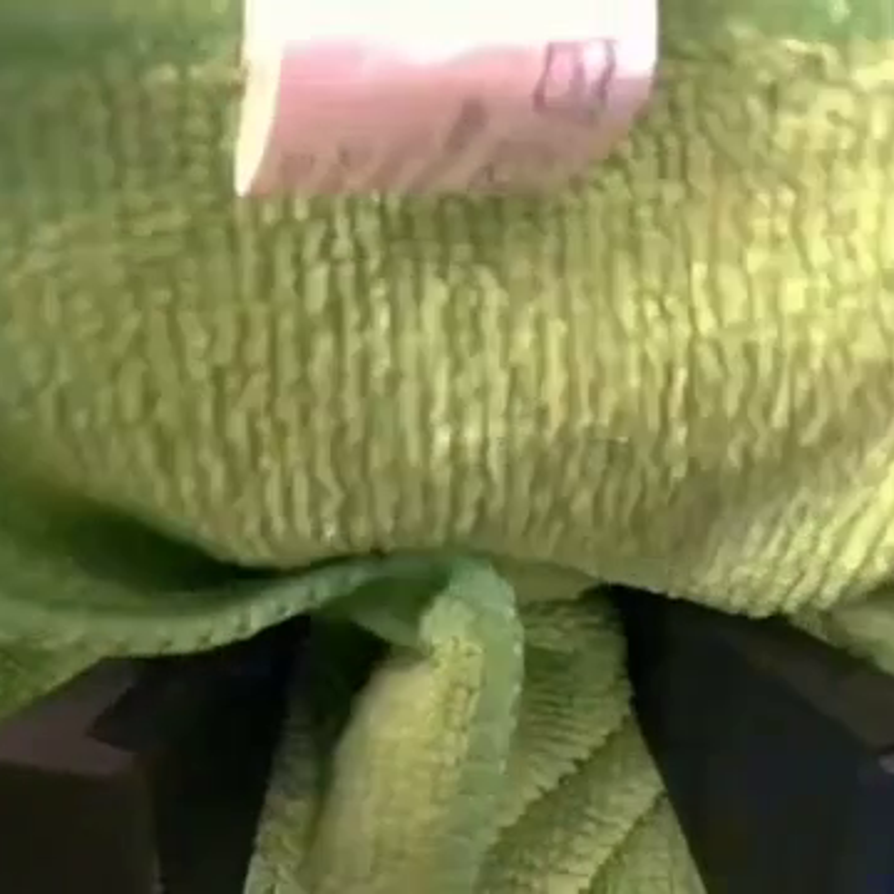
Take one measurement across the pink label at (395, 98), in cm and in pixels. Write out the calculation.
True size ≈ 3.0 cm
Edges: (244, 98), (646, 98)
Size in the image = 646 - 244 = 402 px
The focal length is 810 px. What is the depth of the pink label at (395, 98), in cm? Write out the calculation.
Depth = focal length × true size / size in the image = 810 × 3.0 / 402 = 6.0 cm
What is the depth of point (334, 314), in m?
0.065
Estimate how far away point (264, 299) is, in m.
0.064
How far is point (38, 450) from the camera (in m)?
0.067
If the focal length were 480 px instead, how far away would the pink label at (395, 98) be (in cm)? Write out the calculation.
Depth = focal length × true size / size in the image = 480 × 3.0 / 402 = 3.6 cm
